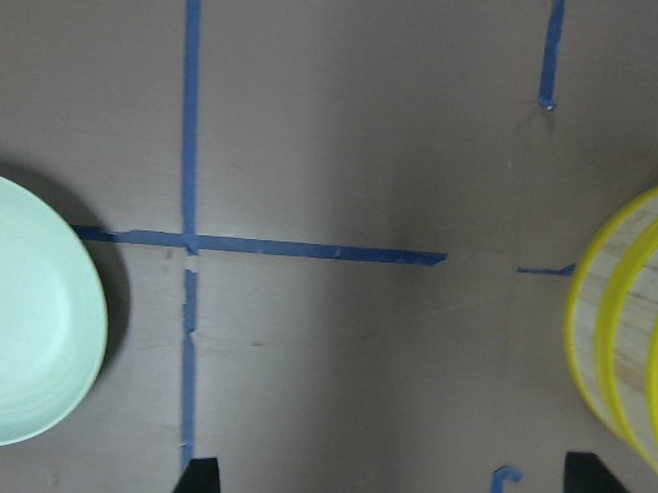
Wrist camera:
Give the depth of pixel [381, 451] relative to the camera. Answer: 45.9 cm.
camera to pixel [519, 316] distance pls Answer: 44.0 cm.
Pixel [313, 418] is how far from the camera? Answer: 45.7 cm.
From the camera, how far is pixel [302, 121]? Answer: 42.5 cm.
How far is pixel [178, 9] from me, looking through this camera? Answer: 41.6 cm.
Estimate the camera's range to pixel [227, 346]. Answer: 44.9 cm.
Looking at this photo, what's the depth of pixel [534, 301]? Answer: 43.8 cm.
